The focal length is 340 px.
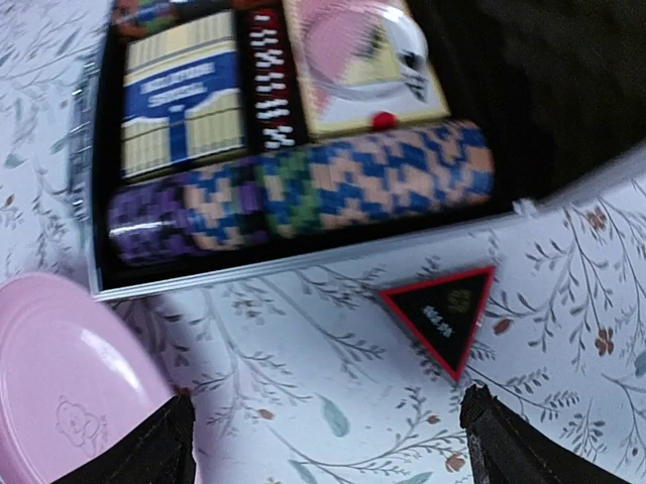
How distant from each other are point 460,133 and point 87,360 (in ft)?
0.748

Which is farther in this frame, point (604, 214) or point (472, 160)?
point (604, 214)

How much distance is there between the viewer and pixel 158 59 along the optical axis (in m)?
0.157

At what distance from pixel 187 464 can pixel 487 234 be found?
16.8 cm

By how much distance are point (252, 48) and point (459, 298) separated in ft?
0.549

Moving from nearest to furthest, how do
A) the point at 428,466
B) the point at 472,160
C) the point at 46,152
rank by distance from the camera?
the point at 472,160, the point at 428,466, the point at 46,152

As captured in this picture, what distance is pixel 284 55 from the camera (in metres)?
0.162

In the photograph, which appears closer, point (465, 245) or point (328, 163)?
point (328, 163)

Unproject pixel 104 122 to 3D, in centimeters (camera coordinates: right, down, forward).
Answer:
(-11.5, -6.2, 14.7)

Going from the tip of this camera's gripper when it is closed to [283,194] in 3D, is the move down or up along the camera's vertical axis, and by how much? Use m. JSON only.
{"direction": "up", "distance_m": 0.070}

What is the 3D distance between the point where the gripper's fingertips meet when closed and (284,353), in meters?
0.074

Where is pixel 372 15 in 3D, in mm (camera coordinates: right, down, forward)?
(25, -118, 154)

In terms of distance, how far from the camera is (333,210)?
132 millimetres

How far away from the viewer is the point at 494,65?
13.6 cm

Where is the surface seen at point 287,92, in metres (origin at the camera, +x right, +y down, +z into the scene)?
(-0.019, -0.073, 0.159)

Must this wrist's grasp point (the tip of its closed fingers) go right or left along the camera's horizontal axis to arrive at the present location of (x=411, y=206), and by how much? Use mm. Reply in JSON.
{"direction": "right", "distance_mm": 33}

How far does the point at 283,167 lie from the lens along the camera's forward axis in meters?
0.130

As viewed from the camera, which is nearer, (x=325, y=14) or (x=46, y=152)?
(x=325, y=14)

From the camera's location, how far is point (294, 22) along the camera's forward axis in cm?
15.8

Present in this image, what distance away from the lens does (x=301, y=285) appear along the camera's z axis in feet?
0.551

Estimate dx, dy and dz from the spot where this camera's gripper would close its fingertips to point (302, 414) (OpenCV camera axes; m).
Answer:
(-0.013, 0.036, 0.066)

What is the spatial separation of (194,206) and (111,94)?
0.097m

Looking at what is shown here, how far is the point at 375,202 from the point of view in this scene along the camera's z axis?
0.432 ft

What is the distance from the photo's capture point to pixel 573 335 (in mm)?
158

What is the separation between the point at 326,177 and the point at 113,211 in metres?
0.094

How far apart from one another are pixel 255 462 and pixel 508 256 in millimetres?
175

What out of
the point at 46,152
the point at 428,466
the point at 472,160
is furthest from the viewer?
the point at 46,152
